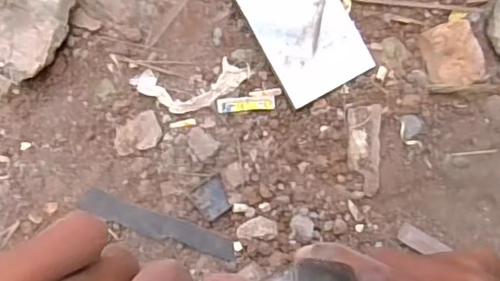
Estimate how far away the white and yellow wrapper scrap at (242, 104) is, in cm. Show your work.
Edge pixels: (216, 106), (275, 103)
Real span ≈ 6.2 cm
Span in the image = √((275 − 216)² + (106 − 103)²) = 59 px
Focal length ≈ 570 px
Depth = focal length × real span / span in the image = 570 × 6.2 / 59 = 59.9 cm
